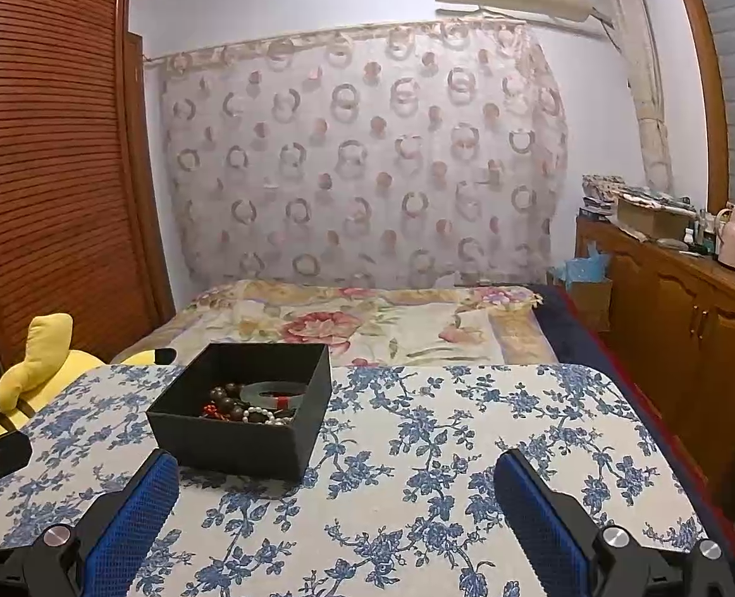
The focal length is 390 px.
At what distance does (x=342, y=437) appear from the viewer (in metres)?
0.319

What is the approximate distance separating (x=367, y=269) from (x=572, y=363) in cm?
143.8

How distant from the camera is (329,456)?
0.297 metres

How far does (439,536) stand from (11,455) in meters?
0.251

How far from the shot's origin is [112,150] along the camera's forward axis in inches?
42.37

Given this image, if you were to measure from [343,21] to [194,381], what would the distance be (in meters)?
2.201

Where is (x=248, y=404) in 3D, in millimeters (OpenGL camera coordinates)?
(-104, -92, -323)

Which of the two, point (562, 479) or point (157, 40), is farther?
point (157, 40)

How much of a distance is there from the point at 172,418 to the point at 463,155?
80.67 inches

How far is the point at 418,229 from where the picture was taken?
214.4 cm

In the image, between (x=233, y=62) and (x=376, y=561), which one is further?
(x=233, y=62)

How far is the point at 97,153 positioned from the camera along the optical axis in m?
0.998

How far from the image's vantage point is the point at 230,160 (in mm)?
2062

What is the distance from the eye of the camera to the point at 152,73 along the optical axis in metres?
1.882

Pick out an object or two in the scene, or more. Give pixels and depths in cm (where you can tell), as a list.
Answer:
- yellow plush toy [42, 375]: 53.1 cm
- blue-flowered tablecloth [402, 552]: 20.7 cm
- black open box [238, 441]: 26.0 cm
- pale green bangle [276, 392]

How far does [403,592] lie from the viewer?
0.584ft

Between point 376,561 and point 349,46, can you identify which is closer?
point 376,561

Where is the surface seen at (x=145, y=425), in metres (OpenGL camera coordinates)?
(-0.226, -0.126, -0.336)
